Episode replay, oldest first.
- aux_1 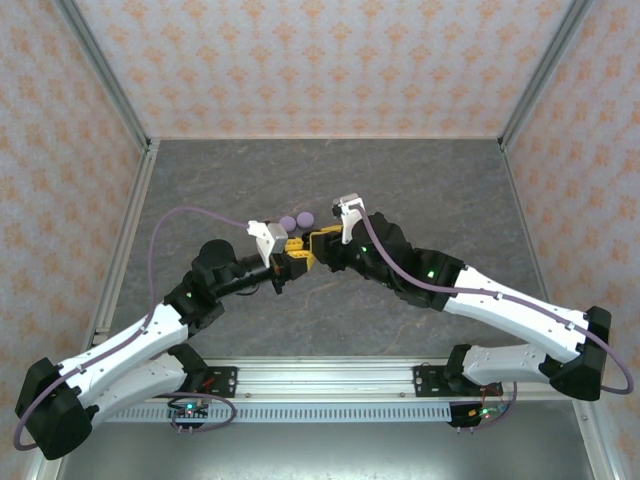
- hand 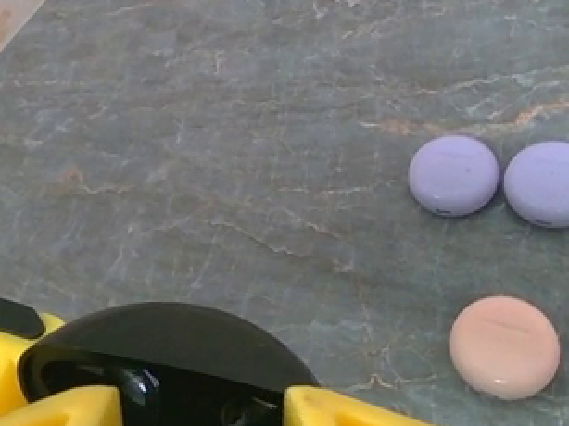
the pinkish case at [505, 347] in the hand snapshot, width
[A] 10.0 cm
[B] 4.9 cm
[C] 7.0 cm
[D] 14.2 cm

B

